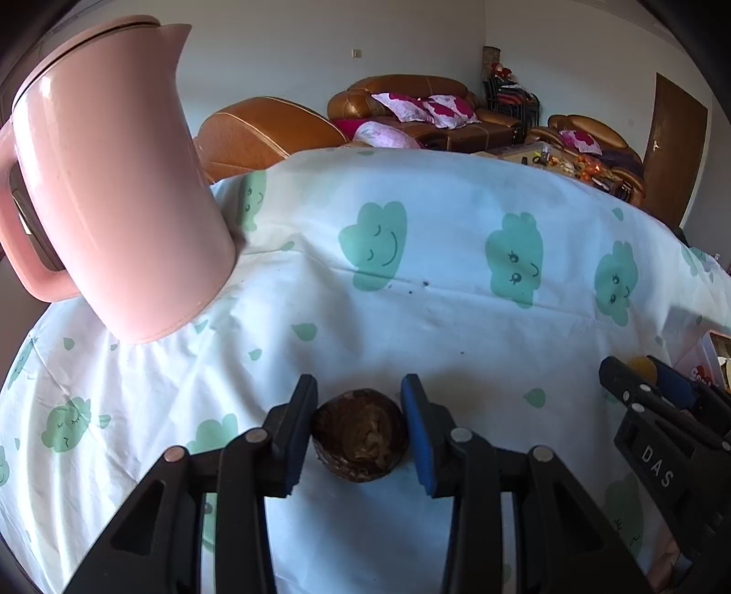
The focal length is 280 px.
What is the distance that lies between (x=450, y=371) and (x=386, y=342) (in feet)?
0.12

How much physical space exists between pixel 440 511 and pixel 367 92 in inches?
100.88

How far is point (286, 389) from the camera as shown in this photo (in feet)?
0.42

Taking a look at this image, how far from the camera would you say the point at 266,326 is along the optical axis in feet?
0.50

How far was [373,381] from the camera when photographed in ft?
0.44

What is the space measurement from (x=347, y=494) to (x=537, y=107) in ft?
14.49

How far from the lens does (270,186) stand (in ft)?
0.65

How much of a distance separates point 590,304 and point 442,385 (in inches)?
5.28

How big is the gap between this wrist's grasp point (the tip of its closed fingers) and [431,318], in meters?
0.06

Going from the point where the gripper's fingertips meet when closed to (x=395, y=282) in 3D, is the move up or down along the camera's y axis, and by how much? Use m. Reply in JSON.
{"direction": "up", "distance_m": 0.054}

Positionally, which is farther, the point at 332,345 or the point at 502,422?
the point at 332,345

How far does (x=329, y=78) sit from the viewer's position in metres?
1.76

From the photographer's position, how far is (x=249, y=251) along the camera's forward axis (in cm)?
21.4

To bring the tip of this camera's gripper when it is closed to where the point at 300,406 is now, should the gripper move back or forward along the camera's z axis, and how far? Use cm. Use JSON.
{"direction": "back", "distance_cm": 3.7}

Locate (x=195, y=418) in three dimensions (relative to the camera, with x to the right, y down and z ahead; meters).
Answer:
(-0.083, 0.055, 0.119)

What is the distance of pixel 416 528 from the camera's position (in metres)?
0.09

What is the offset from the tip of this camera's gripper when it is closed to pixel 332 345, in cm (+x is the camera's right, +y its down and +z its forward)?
(-1.3, -1.8, 1.4)

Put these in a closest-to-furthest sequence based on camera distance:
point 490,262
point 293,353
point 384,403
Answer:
point 384,403, point 293,353, point 490,262

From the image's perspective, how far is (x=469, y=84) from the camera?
246.2cm

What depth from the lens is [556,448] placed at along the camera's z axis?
0.10m

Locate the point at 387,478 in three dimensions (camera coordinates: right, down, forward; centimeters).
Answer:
(1.3, 7.0, 10.2)

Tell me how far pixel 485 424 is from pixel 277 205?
0.20 metres

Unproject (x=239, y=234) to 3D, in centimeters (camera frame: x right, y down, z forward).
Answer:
(-10.3, -6.8, 22.3)

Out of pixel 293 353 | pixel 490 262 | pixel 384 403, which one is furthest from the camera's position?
pixel 490 262

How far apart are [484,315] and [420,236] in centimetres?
6.5

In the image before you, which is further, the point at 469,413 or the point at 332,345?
the point at 332,345
